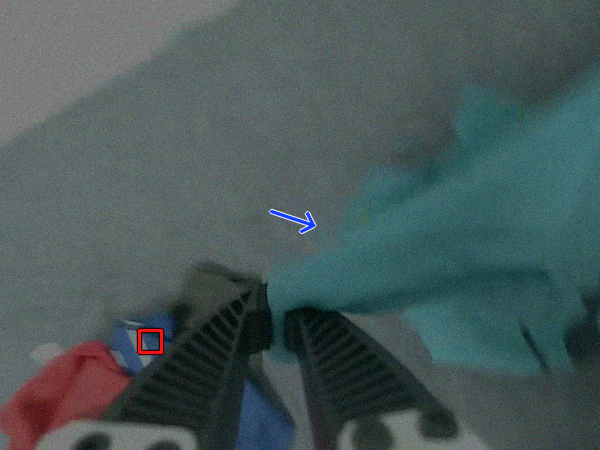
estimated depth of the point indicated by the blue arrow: 34.0 centimetres.
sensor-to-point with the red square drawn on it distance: 31.4 centimetres.
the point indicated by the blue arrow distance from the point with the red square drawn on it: 15.1 centimetres.
